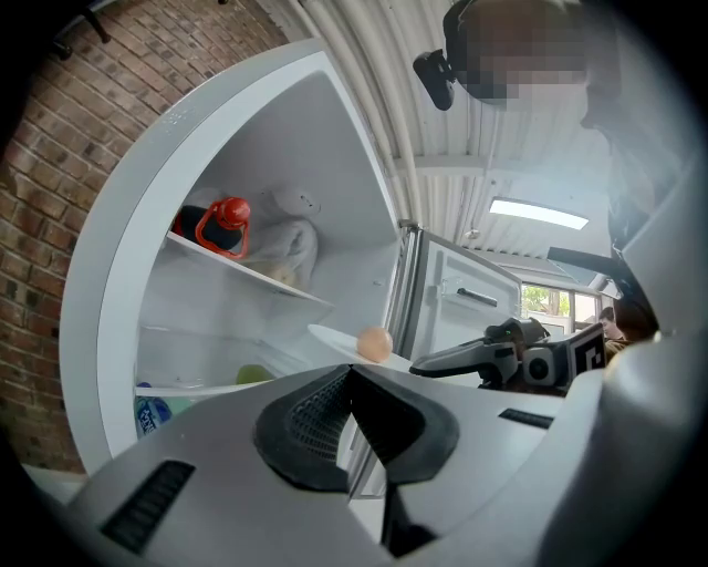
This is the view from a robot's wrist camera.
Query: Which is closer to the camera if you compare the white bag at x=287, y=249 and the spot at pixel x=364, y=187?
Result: The spot at pixel x=364, y=187 is in front.
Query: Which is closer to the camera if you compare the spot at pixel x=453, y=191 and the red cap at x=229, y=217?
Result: The red cap at x=229, y=217 is in front.
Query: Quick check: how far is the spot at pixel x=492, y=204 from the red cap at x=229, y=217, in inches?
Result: I'd say 82.5 inches.
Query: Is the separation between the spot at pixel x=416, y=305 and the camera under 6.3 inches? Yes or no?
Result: no
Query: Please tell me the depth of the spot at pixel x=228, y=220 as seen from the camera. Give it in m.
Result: Its depth is about 0.167 meters.
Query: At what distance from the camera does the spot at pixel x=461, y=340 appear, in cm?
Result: Its depth is about 37.9 centimeters.
